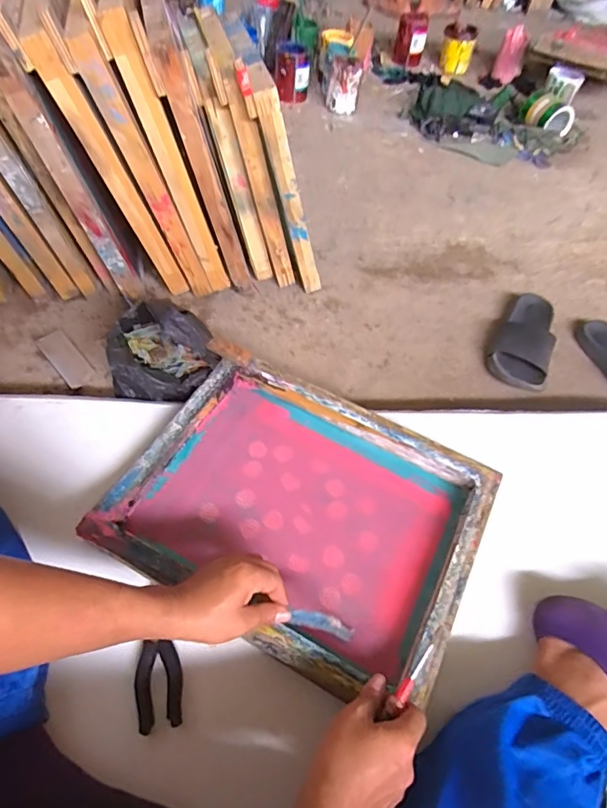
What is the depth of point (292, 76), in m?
1.43
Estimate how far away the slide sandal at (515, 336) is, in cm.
96.5
